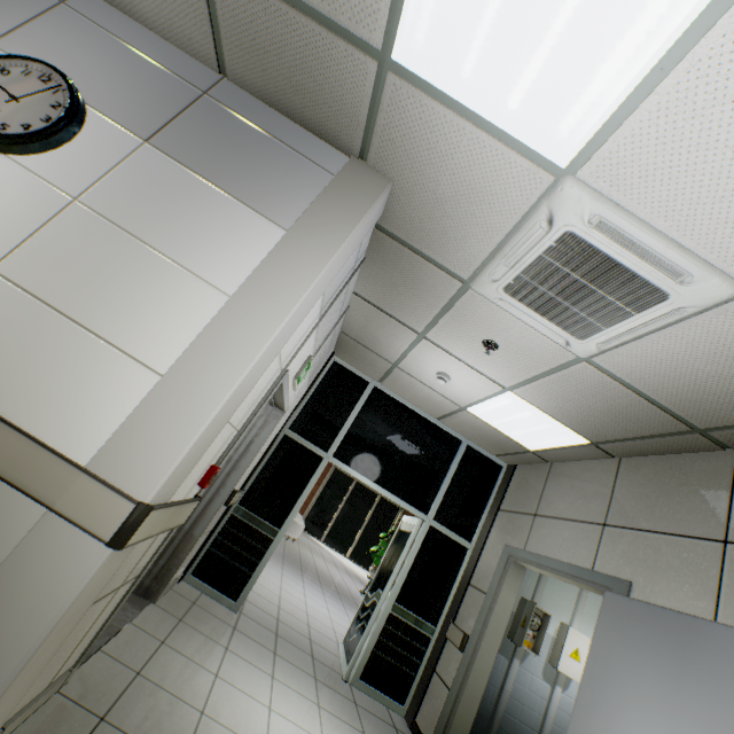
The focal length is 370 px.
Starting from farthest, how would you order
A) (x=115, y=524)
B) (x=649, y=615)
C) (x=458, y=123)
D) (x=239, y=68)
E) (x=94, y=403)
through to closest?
(x=649, y=615) → (x=239, y=68) → (x=458, y=123) → (x=94, y=403) → (x=115, y=524)

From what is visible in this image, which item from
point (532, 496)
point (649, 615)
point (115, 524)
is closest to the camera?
point (115, 524)

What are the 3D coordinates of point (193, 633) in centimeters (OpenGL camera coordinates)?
(-156, -239, -329)

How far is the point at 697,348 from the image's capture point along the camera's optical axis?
2.11 m

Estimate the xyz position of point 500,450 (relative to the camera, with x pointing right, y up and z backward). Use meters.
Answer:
(1.84, -1.14, -5.05)

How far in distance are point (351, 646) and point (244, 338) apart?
4716 millimetres

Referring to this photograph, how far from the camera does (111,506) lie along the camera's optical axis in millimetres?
1458

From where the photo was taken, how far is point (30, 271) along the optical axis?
1.71 metres

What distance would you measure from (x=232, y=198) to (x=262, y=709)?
368 cm

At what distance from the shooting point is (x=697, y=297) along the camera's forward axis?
71.1 inches

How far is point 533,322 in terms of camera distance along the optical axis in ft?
8.39

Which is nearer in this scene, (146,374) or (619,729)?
(146,374)

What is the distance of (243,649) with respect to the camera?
11.6ft

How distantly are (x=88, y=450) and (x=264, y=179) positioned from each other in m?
1.64

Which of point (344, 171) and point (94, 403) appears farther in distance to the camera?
point (344, 171)

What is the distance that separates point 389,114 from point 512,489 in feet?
15.2

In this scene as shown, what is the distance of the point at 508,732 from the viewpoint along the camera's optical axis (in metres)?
4.29

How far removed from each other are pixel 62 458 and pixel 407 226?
7.37 feet

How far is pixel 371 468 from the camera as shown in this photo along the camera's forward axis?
16.4 ft

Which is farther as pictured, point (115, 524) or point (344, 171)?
point (344, 171)

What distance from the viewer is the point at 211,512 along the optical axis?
3.68 m

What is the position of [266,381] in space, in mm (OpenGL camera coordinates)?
(-648, -93, -2369)

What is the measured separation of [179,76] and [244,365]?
1871 mm
